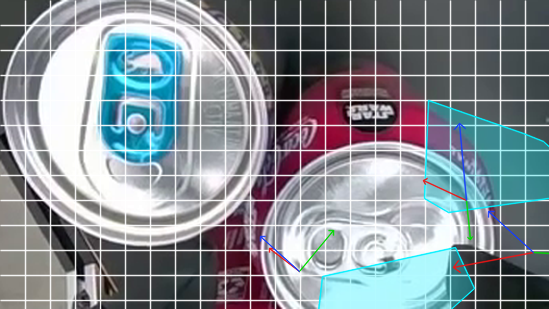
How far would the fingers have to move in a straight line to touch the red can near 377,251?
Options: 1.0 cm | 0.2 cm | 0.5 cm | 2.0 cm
2.0 cm

